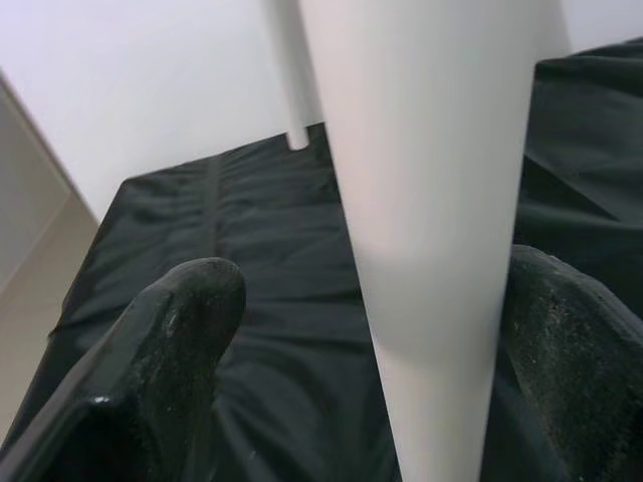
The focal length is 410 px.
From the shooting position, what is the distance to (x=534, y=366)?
0.252 ft

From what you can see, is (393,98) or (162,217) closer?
(393,98)

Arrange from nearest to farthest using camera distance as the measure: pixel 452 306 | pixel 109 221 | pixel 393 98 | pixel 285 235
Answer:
pixel 393 98, pixel 452 306, pixel 285 235, pixel 109 221

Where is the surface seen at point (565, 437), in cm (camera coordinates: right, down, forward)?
(4.0, 3.3, 6.9)

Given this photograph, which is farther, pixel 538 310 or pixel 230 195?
pixel 230 195

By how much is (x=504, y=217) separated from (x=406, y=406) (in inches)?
2.15

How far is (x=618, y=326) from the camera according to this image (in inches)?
2.38

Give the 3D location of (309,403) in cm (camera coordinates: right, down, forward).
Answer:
(-1.1, 9.6, 24.1)

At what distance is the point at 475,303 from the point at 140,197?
55.1cm

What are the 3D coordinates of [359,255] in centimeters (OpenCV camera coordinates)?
(0.6, 0.3, 8.2)

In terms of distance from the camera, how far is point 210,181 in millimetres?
533

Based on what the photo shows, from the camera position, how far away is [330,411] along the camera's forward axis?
234mm

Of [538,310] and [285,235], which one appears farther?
[285,235]

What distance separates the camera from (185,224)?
0.453m

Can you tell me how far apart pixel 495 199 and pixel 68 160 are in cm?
69.3

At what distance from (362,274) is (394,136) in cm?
3.3

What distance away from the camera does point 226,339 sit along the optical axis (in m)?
0.090

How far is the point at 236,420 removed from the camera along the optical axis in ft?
0.799

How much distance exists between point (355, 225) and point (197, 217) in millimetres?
413

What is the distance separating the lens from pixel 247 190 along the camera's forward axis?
484 millimetres

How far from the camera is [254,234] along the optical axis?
0.399 m

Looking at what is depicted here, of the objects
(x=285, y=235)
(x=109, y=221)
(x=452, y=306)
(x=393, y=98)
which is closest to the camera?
(x=393, y=98)
